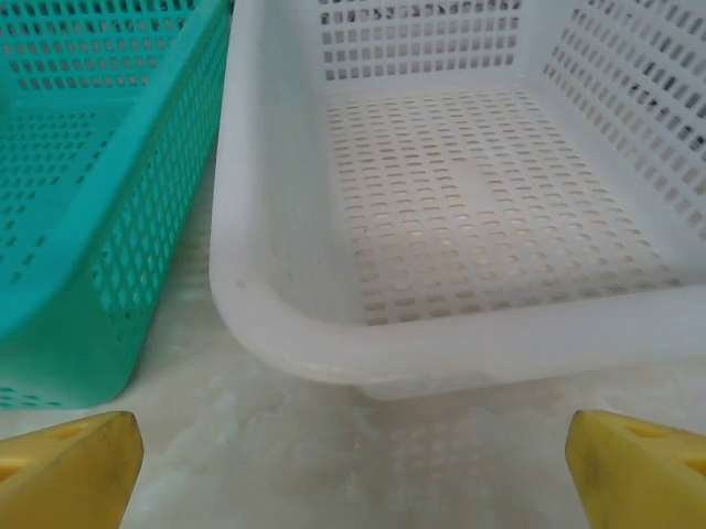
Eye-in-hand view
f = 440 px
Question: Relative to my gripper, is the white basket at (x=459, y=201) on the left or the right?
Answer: right

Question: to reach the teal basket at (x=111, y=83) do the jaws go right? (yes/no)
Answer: no

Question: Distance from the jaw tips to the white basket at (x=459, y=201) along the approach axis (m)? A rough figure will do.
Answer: 0.20 meters

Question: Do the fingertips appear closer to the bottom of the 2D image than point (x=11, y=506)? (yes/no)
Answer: no

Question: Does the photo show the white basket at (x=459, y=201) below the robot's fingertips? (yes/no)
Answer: no

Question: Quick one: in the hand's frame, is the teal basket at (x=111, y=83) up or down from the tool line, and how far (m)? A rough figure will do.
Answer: 0.06 meters up

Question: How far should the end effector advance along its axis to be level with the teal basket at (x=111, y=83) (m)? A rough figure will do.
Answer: 0.34 meters

